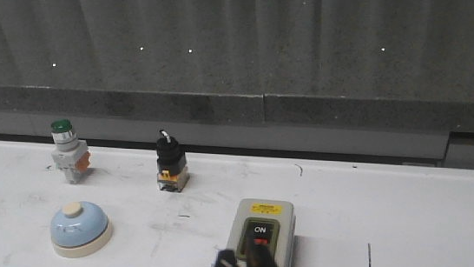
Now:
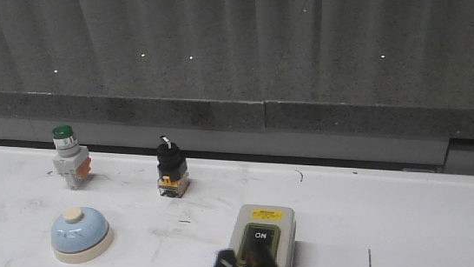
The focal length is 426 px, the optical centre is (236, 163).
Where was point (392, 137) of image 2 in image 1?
[392, 131]
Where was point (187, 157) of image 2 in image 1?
[187, 152]
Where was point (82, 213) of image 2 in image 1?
[82, 208]
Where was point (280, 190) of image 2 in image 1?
[280, 184]
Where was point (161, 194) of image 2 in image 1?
[161, 188]
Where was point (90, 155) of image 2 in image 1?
[89, 149]
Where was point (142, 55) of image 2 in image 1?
[141, 48]
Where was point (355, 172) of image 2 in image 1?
[355, 166]
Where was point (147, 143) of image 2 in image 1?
[146, 137]
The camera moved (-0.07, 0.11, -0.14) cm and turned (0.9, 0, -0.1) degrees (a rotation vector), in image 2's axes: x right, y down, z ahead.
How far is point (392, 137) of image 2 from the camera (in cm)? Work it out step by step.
Same point in image 1: (392, 131)
Lens distortion: small
With the camera's turn undone = (392, 131) rotated by (-0.9, 0, 0.1) degrees = (392, 138)
Parallax in y = 138 − 137 = 1 px, too small to triangulate
Depth ≈ 52.5 cm
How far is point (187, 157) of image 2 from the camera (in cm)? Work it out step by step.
Same point in image 1: (187, 152)
Lens distortion: small
With the camera's turn undone = (187, 152) rotated by (-0.9, 0, 0.1) degrees = (187, 159)
Parallax in y = 159 − 157 = 2 px, too small to triangulate
Depth ≈ 61.5 cm
